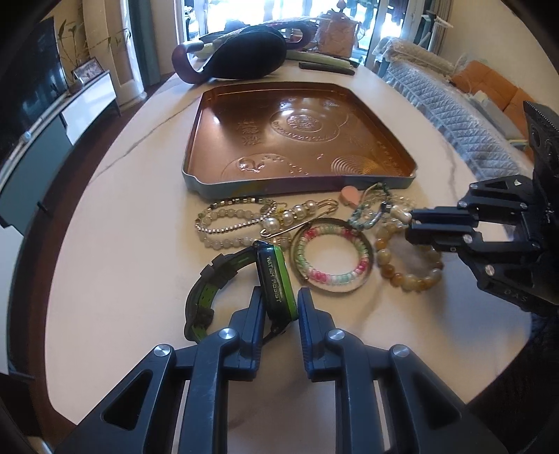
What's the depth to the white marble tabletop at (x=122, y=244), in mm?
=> 151 millimetres.
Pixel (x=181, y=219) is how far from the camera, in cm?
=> 16.7 centimetres.
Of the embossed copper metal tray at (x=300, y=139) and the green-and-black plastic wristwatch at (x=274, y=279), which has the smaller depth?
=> The green-and-black plastic wristwatch.
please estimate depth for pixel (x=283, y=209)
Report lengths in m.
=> 0.176 metres.
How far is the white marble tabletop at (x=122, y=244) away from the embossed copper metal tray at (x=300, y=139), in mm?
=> 216 millimetres.
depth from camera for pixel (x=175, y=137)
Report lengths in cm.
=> 22.9 centimetres.
